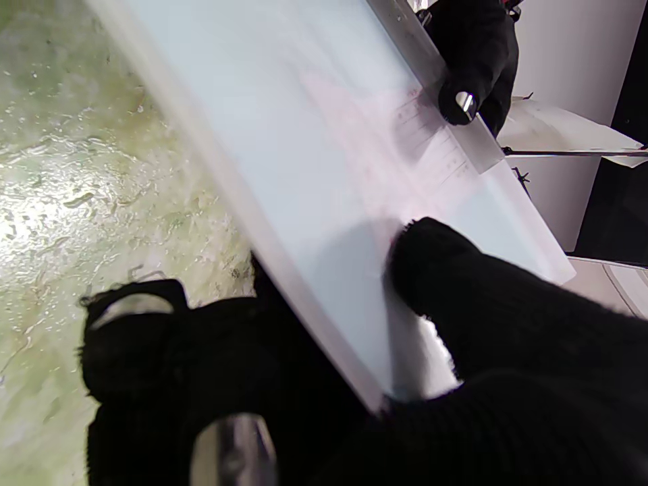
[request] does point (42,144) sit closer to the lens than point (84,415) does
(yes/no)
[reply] Yes.
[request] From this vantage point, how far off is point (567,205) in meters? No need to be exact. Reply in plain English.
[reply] The depth is 4.4 m.
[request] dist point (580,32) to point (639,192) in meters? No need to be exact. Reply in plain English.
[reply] Around 1.7 m.
